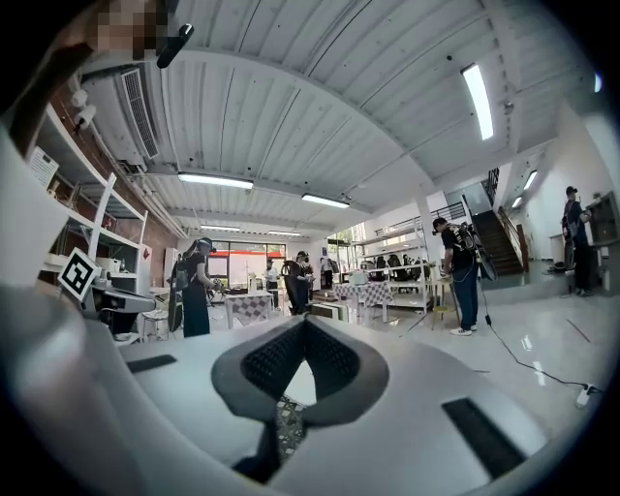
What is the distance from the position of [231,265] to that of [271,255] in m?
1.50

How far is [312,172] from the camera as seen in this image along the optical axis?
266.4cm

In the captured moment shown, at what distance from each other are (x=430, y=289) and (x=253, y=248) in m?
5.45

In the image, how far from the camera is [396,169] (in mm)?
2468

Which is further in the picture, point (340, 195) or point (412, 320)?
point (340, 195)

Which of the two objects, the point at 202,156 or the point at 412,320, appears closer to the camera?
the point at 202,156

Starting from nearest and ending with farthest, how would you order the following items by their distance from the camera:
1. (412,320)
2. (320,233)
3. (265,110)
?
(265,110) < (412,320) < (320,233)

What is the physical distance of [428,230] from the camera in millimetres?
2869

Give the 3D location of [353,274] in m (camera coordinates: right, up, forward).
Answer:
(0.866, -0.571, 2.648)

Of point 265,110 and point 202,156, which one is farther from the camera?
point 202,156

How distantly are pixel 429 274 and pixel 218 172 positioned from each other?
4.90m

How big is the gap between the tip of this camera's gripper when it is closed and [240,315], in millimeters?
1925

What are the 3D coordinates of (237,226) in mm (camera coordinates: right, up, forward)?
(-2341, 613, 4665)

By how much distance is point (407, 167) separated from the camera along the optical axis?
2385mm

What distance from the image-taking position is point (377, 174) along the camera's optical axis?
101.76 inches

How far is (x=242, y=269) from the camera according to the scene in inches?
192.86

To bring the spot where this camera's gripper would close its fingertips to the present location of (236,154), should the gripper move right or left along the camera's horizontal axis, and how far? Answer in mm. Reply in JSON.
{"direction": "left", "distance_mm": 1125}

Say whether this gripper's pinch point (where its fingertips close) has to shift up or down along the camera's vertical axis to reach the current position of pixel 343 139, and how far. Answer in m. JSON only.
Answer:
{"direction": "up", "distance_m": 1.630}

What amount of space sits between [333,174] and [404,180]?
1.70 m

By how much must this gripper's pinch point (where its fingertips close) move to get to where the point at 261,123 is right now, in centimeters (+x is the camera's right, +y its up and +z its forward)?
(-59.5, 164.0, 144.5)

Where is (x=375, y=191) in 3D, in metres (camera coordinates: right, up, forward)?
(1.691, 1.312, 3.311)

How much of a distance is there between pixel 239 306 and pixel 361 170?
307.2 cm

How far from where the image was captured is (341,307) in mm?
648

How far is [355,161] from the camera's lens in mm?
2355

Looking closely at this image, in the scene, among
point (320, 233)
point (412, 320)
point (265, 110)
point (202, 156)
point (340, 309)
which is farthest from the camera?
point (320, 233)

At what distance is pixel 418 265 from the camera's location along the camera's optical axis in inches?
103.56

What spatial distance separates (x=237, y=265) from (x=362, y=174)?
4721 mm
